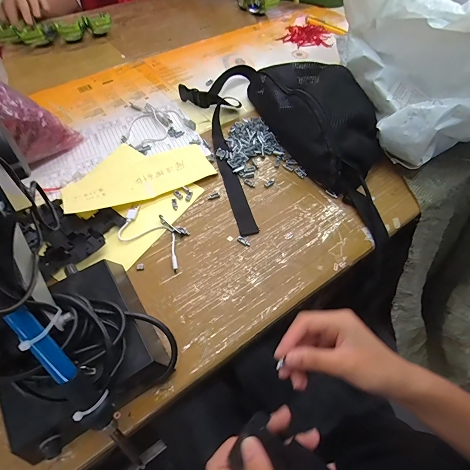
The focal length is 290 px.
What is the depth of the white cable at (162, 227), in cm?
38.4
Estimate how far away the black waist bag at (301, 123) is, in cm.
46.9
